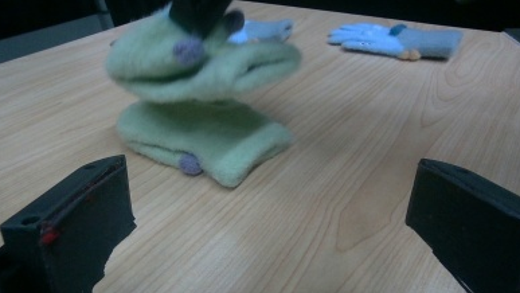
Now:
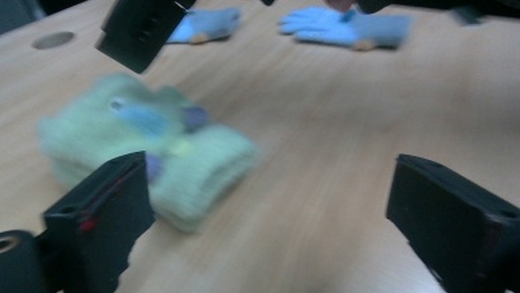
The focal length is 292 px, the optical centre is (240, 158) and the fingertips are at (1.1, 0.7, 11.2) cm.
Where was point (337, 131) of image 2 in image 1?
[378, 123]
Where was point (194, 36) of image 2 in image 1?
[248, 42]
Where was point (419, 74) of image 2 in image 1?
[468, 83]
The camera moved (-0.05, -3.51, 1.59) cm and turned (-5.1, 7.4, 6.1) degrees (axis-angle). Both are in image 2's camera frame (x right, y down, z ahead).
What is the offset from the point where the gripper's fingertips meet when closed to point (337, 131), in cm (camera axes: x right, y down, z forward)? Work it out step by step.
Same point in image 1: (378, 123)
Lens distortion: small
Without the rotation = (378, 123) rotated by (5.1, -7.4, -6.1) degrees = (331, 87)
Parallax in y = 87 - 131 = -44 px
Pixels from centre = 87 - 158 = -71 px
Depth = (focal length * move down - pixels from centre * move ahead) / parallax = (292 * (-3.51) - (-71) * 1.59) / (-44) = (-1024.92 - (-112.89)) / (-44) = -912.03 / (-44) = 20.7 cm
Right of the camera = (x - centre x) * depth / focal length = (337 - 240) * 20.7 / 292 = 6.9 cm
Down from the camera = (y - centre y) * depth / focal length = (131 - 158) * 20.7 / 292 = -1.9 cm
Offset = (right, down, depth) - fingertips = (6.9, -1.9, 20.7) - (1.1, 0.7, 11.2) = (5.8, -2.6, 9.5) cm
Would the fingertips close on that exact spot? no
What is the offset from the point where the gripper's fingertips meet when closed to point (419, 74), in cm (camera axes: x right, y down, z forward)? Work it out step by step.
Same point in image 1: (468, 83)
Lens distortion: small
Without the rotation = (468, 83) rotated by (5.1, -7.4, -6.1) degrees = (408, 41)
Parallax in y = 41 - 74 = -33 px
Pixels from centre = 41 - 158 = -117 px
Depth = (focal length * move down - pixels from centre * move ahead) / parallax = (292 * (-3.51) - (-117) * 1.59) / (-33) = (-1024.92 - (-186.03)) / (-33) = -838.89 / (-33) = 25.4 cm
Right of the camera ≈ 15.8 cm
Down from the camera ≈ -7.3 cm
Offset = (right, down, depth) - fingertips = (15.8, -7.3, 25.4) - (1.1, 0.7, 11.2) = (14.7, -8.0, 14.2) cm
Would the fingertips close on that exact spot? no
